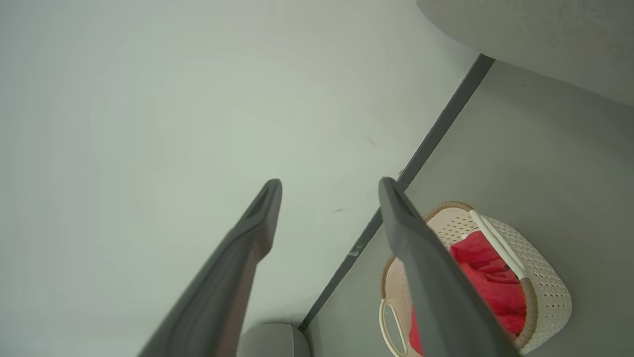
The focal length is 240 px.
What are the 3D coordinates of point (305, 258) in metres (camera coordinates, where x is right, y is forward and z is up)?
(-0.043, 0.908, -0.307)

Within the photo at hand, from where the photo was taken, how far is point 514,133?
1.561 feet

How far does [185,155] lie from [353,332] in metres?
0.79

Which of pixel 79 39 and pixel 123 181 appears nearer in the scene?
pixel 79 39

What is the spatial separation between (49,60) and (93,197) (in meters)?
0.33

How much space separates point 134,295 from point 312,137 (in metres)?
0.88

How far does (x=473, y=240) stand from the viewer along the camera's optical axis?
0.40 meters

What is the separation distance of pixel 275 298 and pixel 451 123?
944mm

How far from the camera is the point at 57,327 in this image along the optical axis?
3.125 feet

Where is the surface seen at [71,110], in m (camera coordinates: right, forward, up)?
(-0.499, 0.475, 0.130)

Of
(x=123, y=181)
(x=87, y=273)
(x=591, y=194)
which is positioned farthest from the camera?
(x=87, y=273)

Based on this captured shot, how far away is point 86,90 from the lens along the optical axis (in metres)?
0.46

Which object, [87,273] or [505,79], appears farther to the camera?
[87,273]

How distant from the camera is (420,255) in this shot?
7.2cm

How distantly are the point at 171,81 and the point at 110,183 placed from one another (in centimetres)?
32.0

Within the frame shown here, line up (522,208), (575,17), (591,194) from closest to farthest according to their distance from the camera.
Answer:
(575,17)
(591,194)
(522,208)

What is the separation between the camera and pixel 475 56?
53.1 cm

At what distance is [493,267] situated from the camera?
0.36 metres

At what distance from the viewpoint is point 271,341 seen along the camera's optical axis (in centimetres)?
107.7

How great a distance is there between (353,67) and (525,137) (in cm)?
35.8

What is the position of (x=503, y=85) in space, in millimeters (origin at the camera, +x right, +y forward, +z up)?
(401, 518, 193)

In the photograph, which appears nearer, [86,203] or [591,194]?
[591,194]

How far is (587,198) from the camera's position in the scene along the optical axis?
34.9 cm
